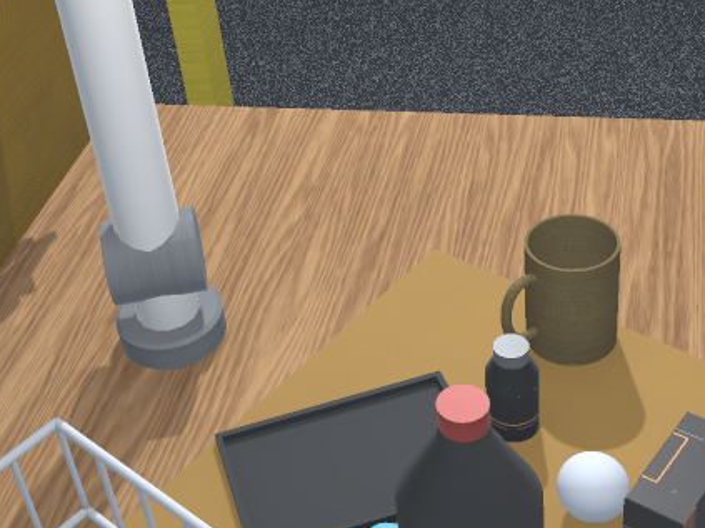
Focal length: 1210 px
Quick sanity check: the spot at pixel column 282, row 277 more than 200 cm out from the camera? Yes or no?
Answer: no
Quick sanity check: the mug seen at column 569, row 298 more than 45 cm out from the camera? Yes or no?
Answer: yes
Quick sanity check: the bottle seen at column 514, row 388 more than 130 cm out from the camera? Yes or no?
Answer: no
Quick sanity check: the tray seen at column 327, row 465 more than 200 cm out from the camera? Yes or no?
Answer: no
Quick sanity check: the spot at pixel column 279, row 518 more than 60 cm out from the camera? Yes or no?
Answer: yes
